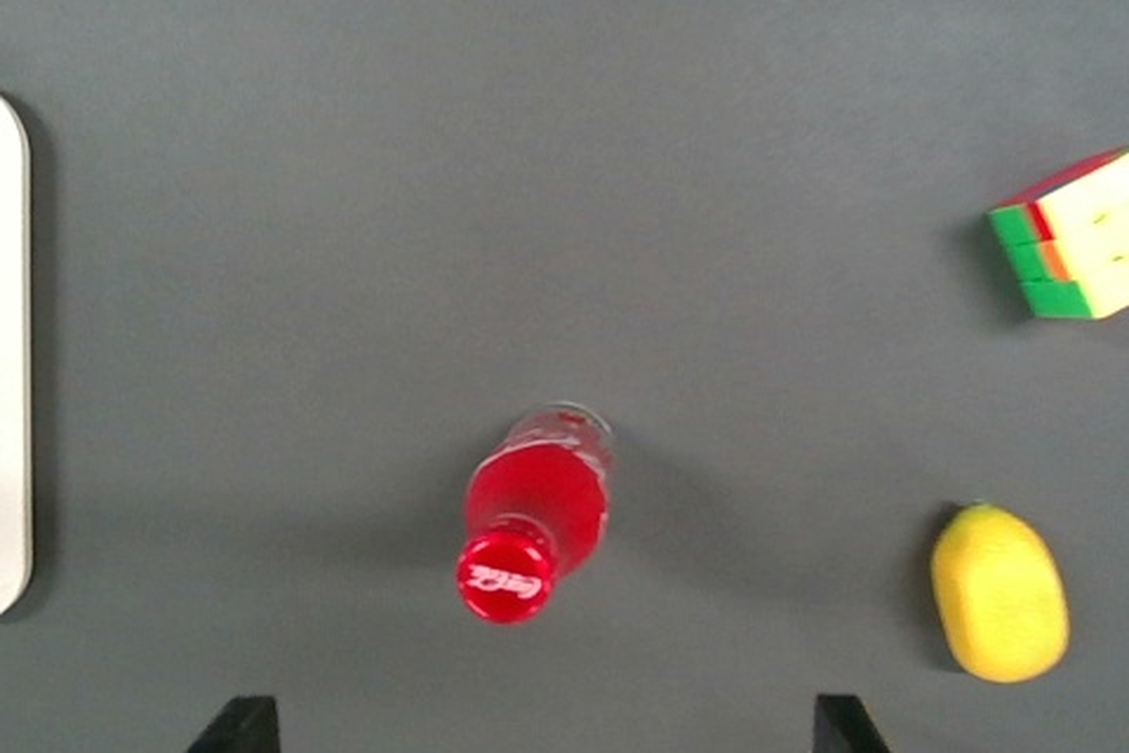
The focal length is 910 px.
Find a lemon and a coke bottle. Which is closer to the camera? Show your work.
Lemon: pixel (998, 589), depth: about 40.1 cm
Coke bottle: pixel (539, 495), depth: about 31.2 cm
Compare the depths: 31.2 < 40.1
Closer: coke bottle
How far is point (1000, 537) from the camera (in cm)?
40.7
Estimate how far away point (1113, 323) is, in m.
0.43
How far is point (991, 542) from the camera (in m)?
0.41
